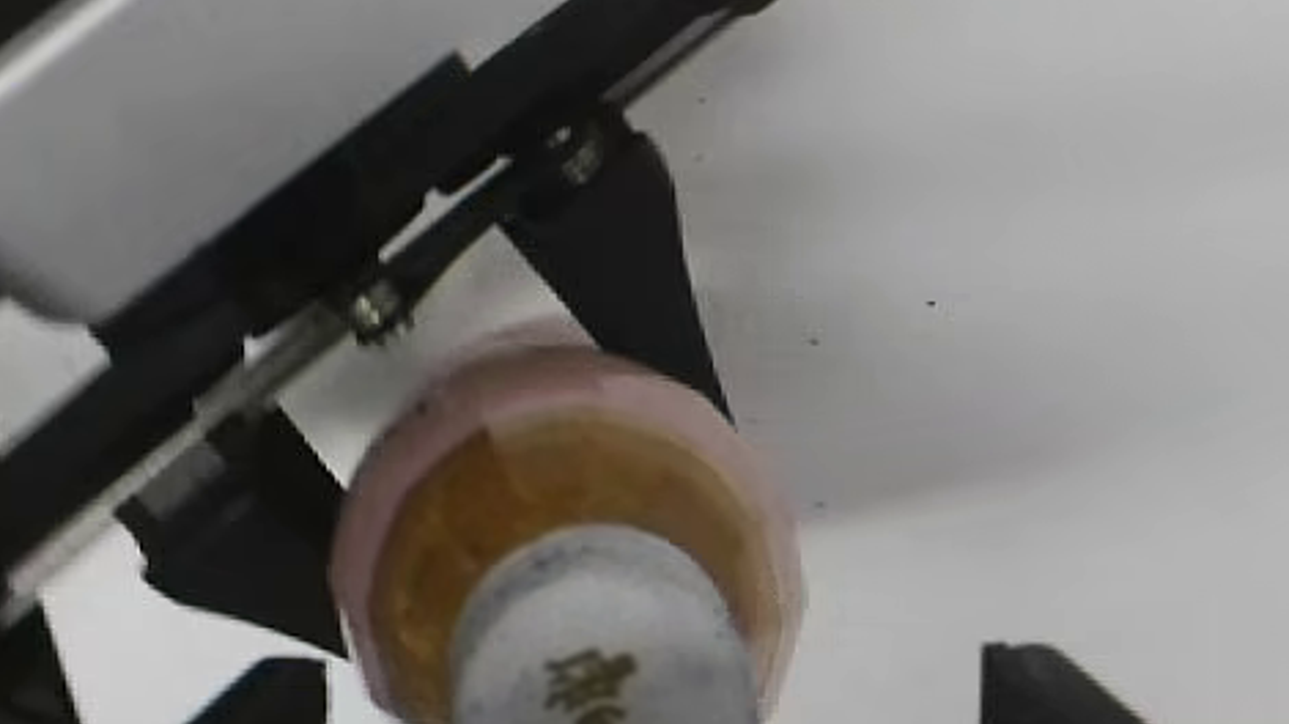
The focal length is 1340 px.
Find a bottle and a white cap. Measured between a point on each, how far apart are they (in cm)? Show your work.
Bottle: pixel (569, 577), depth ≈ 11.2 cm
White cap: pixel (604, 719), depth ≈ 11.2 cm
Offset across the image ≈ 1.2 cm
Depth offset = 11.2 - 11.2 = 0.0 cm
Total distance = sqrt(offset across the image^2 + depth offset^2) = sqrt(1.2^2 + 0.0^2) = 1.2 cm
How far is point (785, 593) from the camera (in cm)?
16.6
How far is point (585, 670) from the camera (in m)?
0.112
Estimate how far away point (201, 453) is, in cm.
19.3
